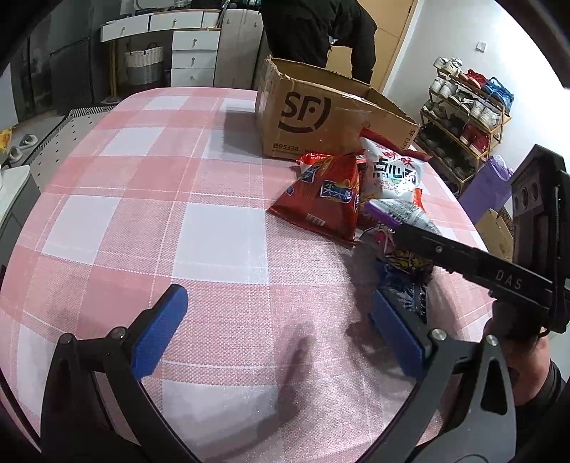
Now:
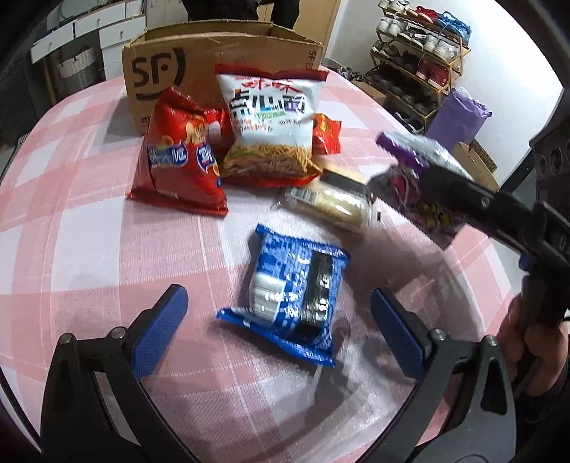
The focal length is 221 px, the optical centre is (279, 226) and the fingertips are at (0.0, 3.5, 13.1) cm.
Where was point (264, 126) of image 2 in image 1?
[394, 189]
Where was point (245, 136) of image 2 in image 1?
[384, 193]
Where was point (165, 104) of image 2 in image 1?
[356, 156]
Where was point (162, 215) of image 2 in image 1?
[303, 234]
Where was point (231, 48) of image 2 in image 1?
[364, 113]
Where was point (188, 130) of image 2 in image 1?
[357, 179]
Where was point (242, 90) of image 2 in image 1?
[383, 157]
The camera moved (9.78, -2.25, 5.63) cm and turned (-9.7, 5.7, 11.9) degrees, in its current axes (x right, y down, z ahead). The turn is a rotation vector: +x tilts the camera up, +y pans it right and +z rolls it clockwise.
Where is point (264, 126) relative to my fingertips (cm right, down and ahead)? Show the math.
Same point in image 1: (394, 189)
Lens distortion: too large to triangulate
Depth: about 15.2 cm
Right of the camera: about -1.1 cm
Down from the camera: about -7.4 cm
Offset = (right, down, depth) - fingertips = (-1.1, -7.4, 15.2) - (0.0, 3.5, 13.1) = (-1.1, -10.9, 2.1) cm
Between the fingers? no
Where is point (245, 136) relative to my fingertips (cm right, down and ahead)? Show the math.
Same point in image 1: (384, 193)
Lens distortion: too large to triangulate
Depth: about 15.2 cm
Right of the camera: about -2.5 cm
Down from the camera: about -6.6 cm
Offset = (right, down, depth) - fingertips = (-2.5, -6.6, 15.2) - (0.0, 3.5, 13.1) = (-2.5, -10.1, 2.1) cm
Between the fingers? no
